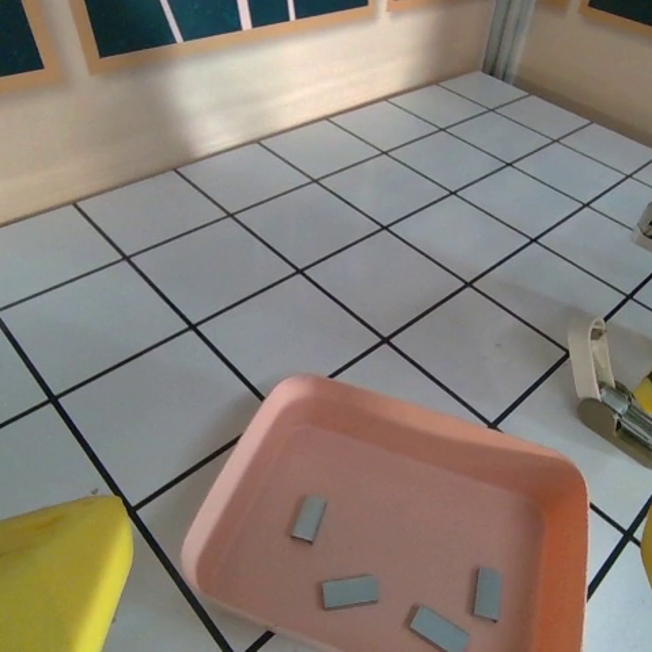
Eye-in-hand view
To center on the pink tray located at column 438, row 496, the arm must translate right.
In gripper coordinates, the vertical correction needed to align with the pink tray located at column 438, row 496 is 0.156 m down.
